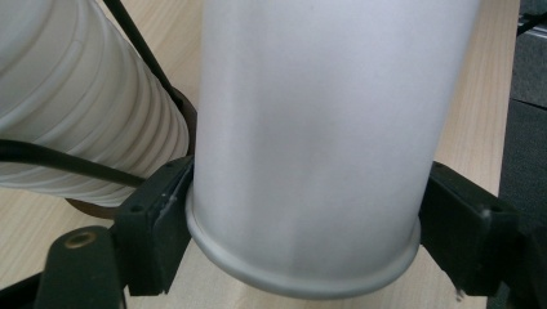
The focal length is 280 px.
1. Where in the image can you see any cup? If it isn't there, say none.
(x=316, y=140)
